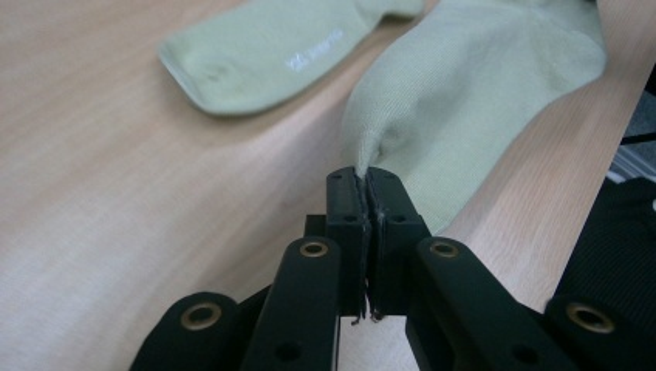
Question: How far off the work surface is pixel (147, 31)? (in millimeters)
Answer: 0 mm.

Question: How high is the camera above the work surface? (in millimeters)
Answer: 148 mm.

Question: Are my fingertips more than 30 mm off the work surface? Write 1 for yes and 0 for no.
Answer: 1.

